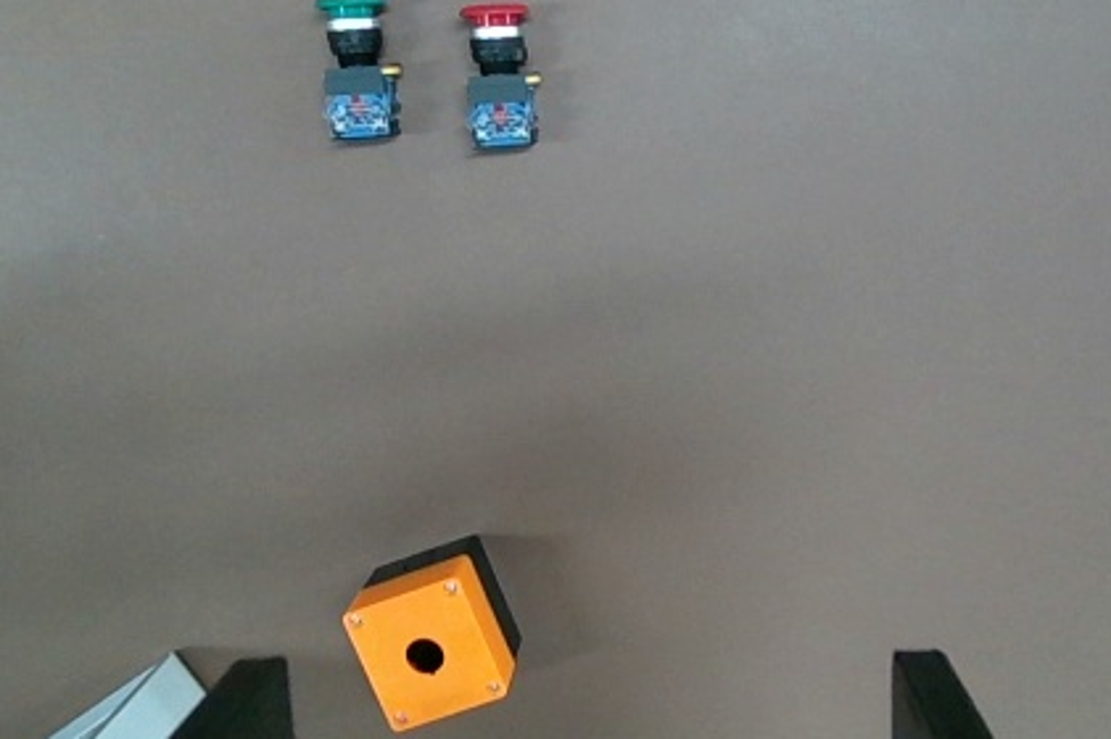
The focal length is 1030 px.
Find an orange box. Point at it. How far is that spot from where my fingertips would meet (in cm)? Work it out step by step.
Where the fingertips would meet: at (593, 671), depth ≈ 16.4 cm
Orange box: at (434, 637), depth ≈ 58.1 cm
Forward = object depth - fingertip depth = 58.1 - 16.4 = 41.7 cm
Right of the fingertips ≈ -11.8 cm
Down from the fingertips ≈ 13.3 cm
Total distance = √(forward² + right² + down²) = √(41.7² + (-11.8)² + 13.3²) = 45.3 cm
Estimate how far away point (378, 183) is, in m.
0.598
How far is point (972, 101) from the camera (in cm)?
58.5
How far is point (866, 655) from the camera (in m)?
0.646
